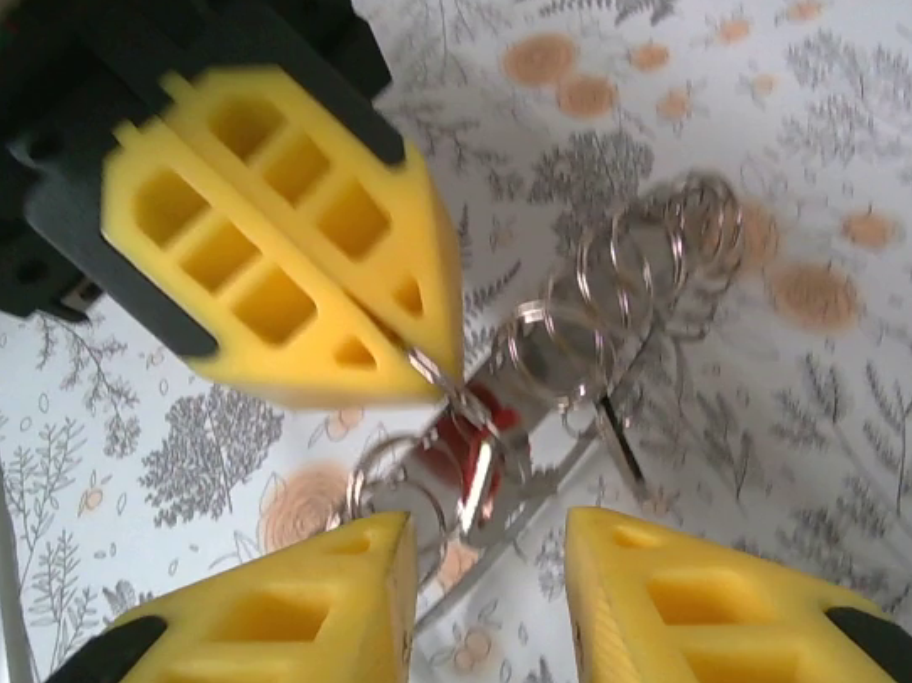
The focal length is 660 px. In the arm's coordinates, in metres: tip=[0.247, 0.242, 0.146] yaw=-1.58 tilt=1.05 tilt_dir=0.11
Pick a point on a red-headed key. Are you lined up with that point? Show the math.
Red-headed key: at (477, 468)
Spot straight below the gripper: (581, 643)
Error right in the image ~ -0.006 m
Error up in the image ~ 0.017 m
Image right, in the arm's axes = (cos(yaw), sin(yaw)) = (cos(-1.58), sin(-1.58)) = (-0.009, -1.000)
Image up, in the arm's axes = (-sin(yaw), cos(yaw)) = (1.000, -0.009)
Move = error right * image right + error up * image up = -0.006 * (-0.009, -1.000) + 0.017 * (1.000, -0.009) = (0.017, 0.006) m
Goal = tip + move = (0.247, 0.242) + (0.017, 0.006) = (0.264, 0.248) m
Distance to move = sqrt(0.017**2 + 0.006**2) = 0.018 m
Lined up (within 0.02 m)? 0.018 < 0.02, so yes
